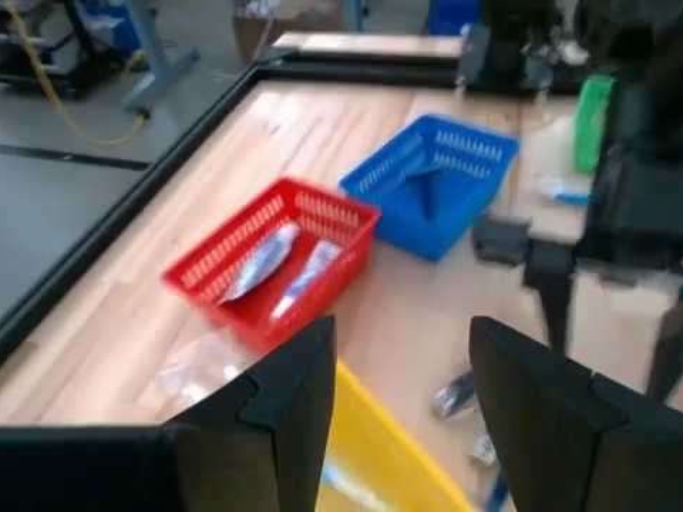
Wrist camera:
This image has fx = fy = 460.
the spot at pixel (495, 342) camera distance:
8.8 centimeters.
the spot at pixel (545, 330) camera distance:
26.0 centimeters.
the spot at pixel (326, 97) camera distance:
65.0 centimeters.
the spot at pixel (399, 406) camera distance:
31.9 centimeters.
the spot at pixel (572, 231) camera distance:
41.9 centimeters.
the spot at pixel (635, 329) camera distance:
34.1 centimeters.
